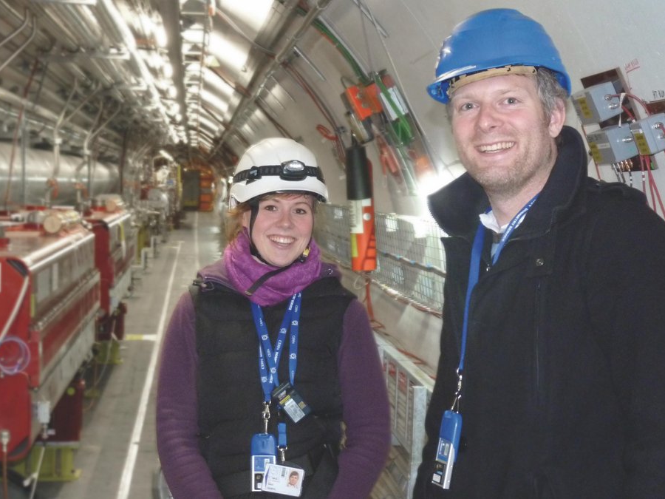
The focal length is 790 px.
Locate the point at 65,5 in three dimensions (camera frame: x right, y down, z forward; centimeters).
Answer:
(-153, -140, 455)

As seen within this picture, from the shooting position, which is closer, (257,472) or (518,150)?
(518,150)

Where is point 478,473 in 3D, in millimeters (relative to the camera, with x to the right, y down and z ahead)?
(271, 416, 1477)

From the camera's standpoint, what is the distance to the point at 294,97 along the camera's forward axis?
7.42m

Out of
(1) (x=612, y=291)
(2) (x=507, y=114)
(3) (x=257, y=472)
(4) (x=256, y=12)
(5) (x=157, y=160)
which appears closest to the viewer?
(1) (x=612, y=291)

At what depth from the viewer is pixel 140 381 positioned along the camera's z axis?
7051 mm

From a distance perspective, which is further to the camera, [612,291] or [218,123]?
[218,123]

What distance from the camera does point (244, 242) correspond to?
206cm

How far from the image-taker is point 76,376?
5953 mm

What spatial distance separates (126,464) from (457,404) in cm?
400

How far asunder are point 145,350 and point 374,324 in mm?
3224

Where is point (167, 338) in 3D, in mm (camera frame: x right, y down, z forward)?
(-398, 215, 1913)

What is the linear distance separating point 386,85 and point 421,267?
1.07 meters

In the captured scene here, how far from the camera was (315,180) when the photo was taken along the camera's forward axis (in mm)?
2189

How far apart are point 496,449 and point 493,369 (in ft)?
0.48

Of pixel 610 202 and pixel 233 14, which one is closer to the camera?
pixel 610 202

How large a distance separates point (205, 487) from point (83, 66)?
6.80 m

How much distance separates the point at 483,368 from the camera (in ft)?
4.83

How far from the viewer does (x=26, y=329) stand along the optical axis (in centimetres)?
371

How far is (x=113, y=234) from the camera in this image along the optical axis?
751cm

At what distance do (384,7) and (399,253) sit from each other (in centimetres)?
172

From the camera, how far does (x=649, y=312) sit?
121cm

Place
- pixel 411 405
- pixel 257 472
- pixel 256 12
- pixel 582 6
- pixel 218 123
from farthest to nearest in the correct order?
1. pixel 218 123
2. pixel 256 12
3. pixel 411 405
4. pixel 582 6
5. pixel 257 472
